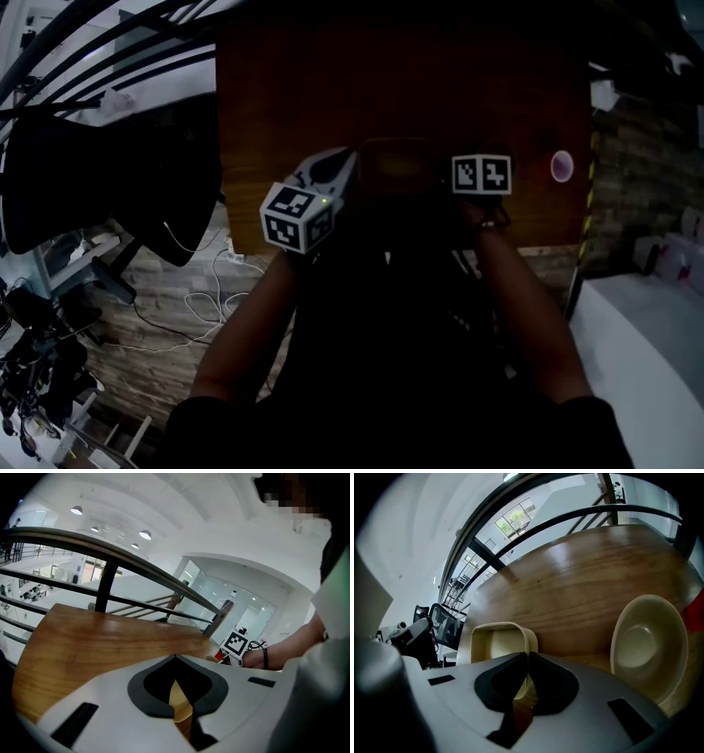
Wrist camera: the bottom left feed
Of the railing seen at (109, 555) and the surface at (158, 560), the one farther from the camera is the surface at (158, 560).
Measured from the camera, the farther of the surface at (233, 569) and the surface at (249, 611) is the surface at (249, 611).
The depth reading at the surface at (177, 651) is 0.38 m.
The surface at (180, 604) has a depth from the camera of 4.26 m.
